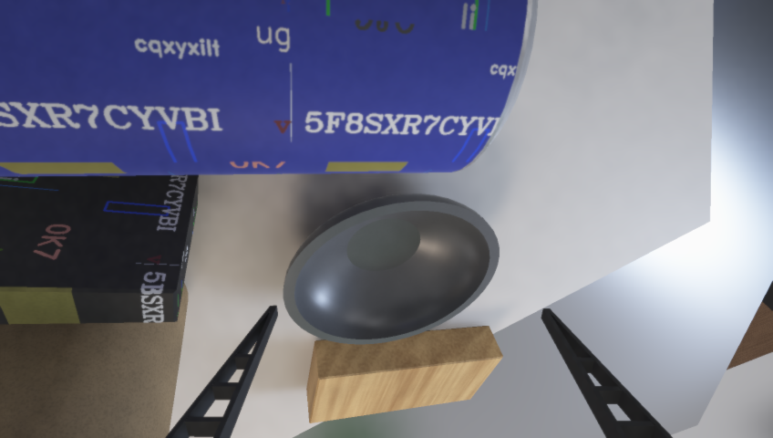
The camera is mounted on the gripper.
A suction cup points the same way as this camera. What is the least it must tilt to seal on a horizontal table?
around 45 deg
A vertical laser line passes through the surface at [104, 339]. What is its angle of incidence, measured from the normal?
around 90 deg
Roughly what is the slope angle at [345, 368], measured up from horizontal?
around 90 deg
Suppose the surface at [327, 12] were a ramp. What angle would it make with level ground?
around 24 deg
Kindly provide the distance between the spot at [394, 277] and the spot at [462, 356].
around 8.7 cm
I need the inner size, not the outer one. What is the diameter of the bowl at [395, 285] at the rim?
around 9.0 cm
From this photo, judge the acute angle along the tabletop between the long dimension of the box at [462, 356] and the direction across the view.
around 12 deg
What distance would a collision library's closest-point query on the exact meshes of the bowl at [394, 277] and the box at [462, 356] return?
around 3.5 cm
